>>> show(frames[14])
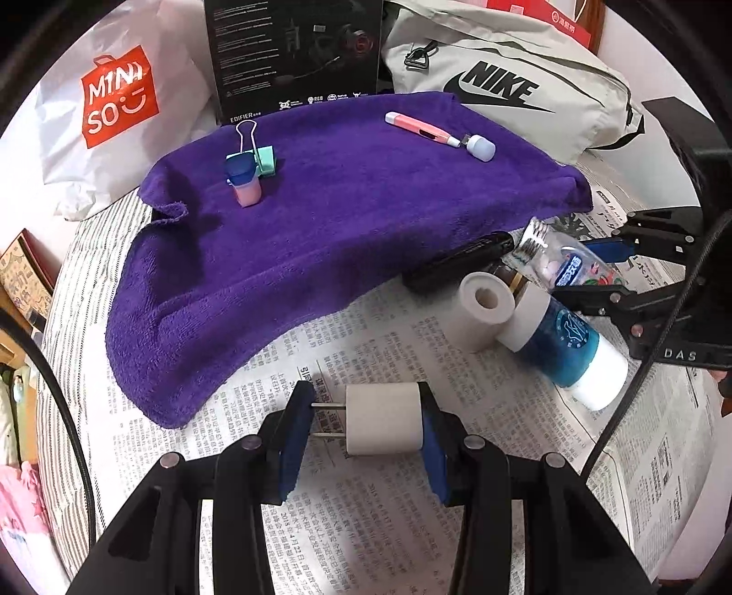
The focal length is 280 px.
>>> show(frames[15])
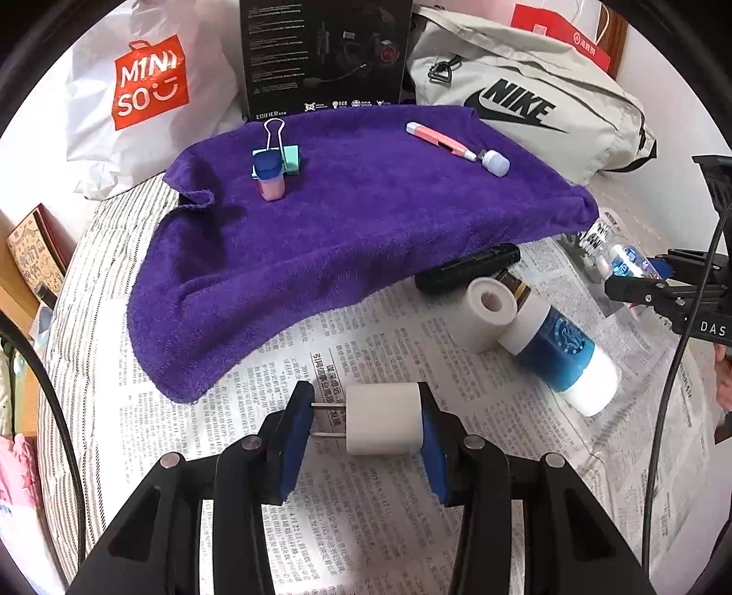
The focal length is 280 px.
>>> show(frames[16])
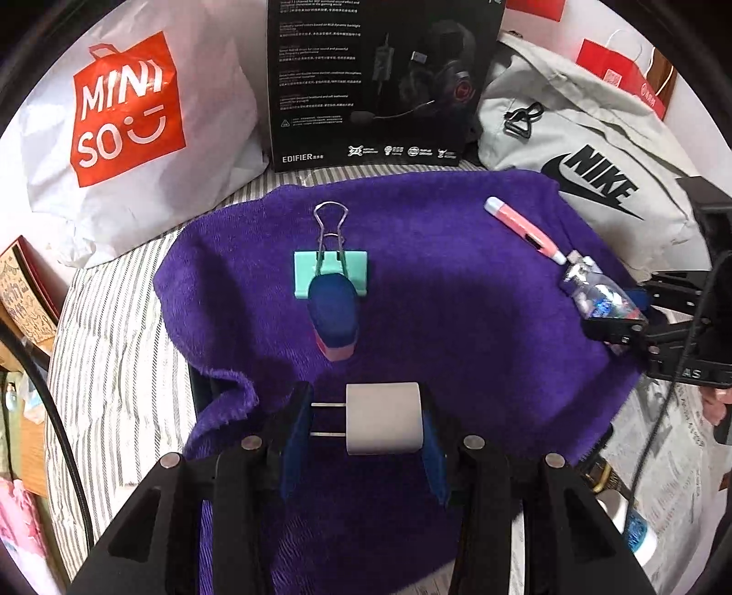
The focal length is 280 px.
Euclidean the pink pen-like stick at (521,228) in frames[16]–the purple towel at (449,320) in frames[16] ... 128 millimeters
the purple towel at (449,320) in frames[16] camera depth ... 163 millimeters
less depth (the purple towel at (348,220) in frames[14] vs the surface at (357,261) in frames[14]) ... the surface at (357,261) in frames[14]
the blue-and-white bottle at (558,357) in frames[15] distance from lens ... 115 millimeters
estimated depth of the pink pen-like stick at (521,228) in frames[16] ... 209 millimeters
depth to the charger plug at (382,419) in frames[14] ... 96 millimeters
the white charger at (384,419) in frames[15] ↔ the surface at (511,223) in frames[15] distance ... 151 millimeters
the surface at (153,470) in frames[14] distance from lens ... 56 millimeters
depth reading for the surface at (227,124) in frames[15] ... 260 millimeters
